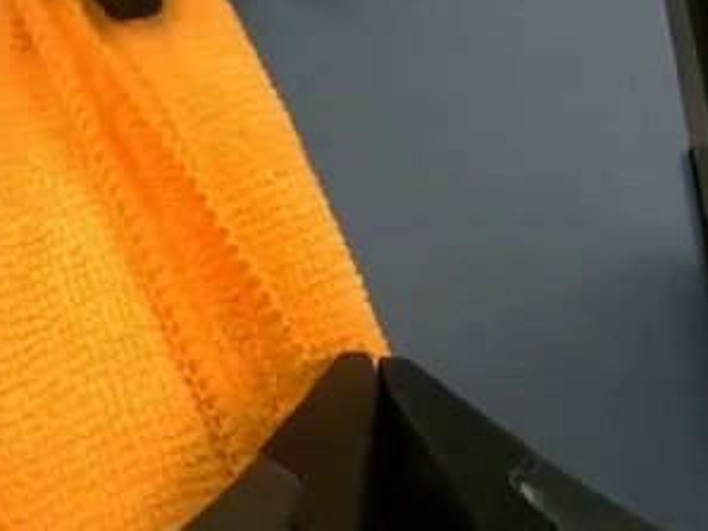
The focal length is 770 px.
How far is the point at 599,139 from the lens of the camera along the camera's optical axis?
153 mm

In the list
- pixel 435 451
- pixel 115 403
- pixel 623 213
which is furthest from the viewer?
pixel 623 213

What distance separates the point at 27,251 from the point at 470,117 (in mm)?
82

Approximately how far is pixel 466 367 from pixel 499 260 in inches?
0.83

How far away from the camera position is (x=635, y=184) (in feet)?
0.50

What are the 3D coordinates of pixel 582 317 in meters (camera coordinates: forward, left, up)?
(0.138, -0.040, -0.009)

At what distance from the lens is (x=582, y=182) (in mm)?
149

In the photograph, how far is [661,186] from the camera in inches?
6.04

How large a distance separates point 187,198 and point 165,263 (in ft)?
0.03

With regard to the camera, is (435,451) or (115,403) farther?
(115,403)

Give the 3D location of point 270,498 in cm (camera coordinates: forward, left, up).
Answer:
(6.6, 0.7, -2.0)

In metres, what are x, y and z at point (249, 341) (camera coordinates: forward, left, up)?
(0.112, 0.015, -0.011)

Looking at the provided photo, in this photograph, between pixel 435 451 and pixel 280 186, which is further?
pixel 280 186

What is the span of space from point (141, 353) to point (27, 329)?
16 millimetres

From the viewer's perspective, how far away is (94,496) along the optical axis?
0.10 meters

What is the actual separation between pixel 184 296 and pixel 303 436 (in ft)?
0.14

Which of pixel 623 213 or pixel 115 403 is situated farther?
pixel 623 213

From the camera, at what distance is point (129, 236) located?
0.374 ft

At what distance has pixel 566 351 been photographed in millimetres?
134

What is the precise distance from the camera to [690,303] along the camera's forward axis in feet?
0.48

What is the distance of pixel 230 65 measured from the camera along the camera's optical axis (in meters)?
0.12

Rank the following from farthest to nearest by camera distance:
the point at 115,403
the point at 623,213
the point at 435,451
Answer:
the point at 623,213 > the point at 115,403 > the point at 435,451

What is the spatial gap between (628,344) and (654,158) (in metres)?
0.04
